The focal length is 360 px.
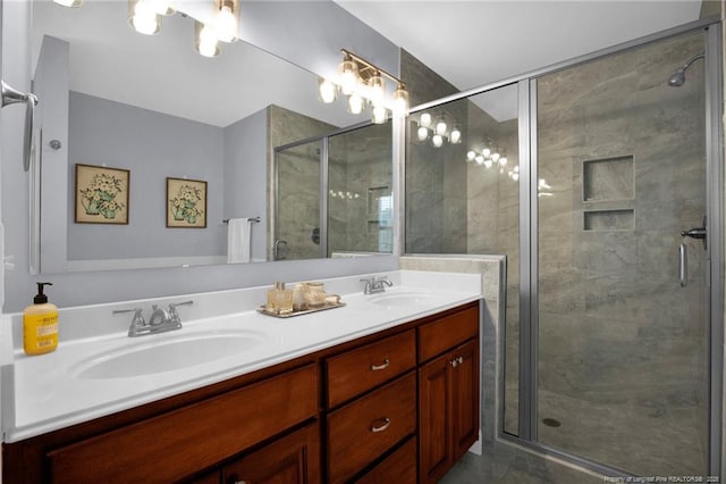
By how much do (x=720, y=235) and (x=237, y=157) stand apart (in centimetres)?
195

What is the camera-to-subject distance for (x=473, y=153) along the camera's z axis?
2.54 m

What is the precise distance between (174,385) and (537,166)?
1.91 metres

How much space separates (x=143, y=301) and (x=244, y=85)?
0.95 m

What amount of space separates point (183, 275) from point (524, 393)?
69.4 inches

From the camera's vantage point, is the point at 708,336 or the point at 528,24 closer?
the point at 708,336

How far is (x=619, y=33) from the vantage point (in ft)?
7.52

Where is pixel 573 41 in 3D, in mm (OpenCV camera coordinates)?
(1399, -1331, 2381)

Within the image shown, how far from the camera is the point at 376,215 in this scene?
228cm

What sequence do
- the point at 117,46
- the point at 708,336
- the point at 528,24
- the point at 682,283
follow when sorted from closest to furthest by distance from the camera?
the point at 117,46 → the point at 708,336 → the point at 682,283 → the point at 528,24

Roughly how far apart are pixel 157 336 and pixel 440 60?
252cm

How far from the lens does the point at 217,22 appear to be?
1394 mm

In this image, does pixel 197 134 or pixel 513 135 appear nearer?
pixel 197 134

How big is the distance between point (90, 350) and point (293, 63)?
58.2 inches

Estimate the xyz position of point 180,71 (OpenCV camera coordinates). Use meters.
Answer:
(-0.68, -0.64, 1.33)

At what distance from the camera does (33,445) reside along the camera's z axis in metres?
0.58

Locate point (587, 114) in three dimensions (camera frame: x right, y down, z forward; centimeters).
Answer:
(129, -74, 207)

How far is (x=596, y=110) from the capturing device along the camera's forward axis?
204cm

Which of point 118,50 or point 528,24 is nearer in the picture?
point 118,50

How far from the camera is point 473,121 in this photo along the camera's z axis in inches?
94.8

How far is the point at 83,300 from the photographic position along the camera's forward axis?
1097mm

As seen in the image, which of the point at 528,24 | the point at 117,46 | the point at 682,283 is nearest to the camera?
the point at 117,46

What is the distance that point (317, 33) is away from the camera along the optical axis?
189cm
